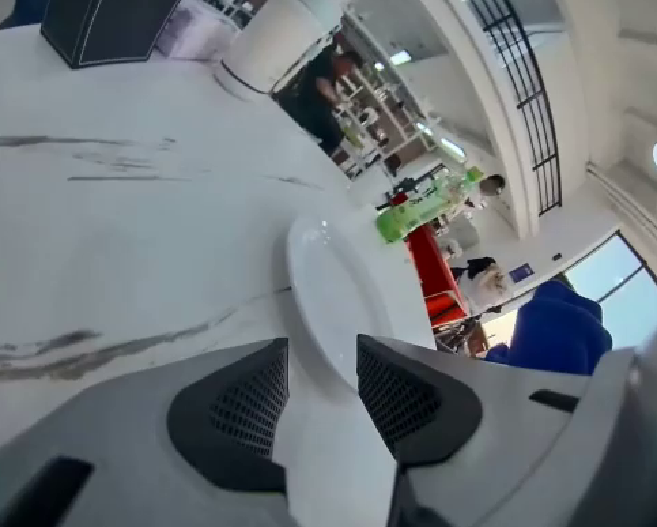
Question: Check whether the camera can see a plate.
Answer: Yep

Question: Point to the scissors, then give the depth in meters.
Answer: Not visible

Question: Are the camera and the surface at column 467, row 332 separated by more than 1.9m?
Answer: Yep

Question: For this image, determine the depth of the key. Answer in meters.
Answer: Not in this picture

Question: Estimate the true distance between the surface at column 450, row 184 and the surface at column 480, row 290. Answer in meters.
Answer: About 4.35m

